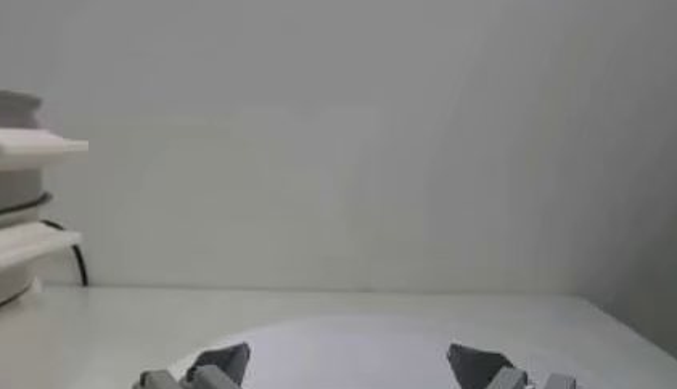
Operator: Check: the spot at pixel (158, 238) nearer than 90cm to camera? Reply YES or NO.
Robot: YES
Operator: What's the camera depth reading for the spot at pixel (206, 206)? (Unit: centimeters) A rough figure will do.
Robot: 66cm
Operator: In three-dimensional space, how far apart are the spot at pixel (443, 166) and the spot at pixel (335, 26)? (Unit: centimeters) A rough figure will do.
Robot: 21cm
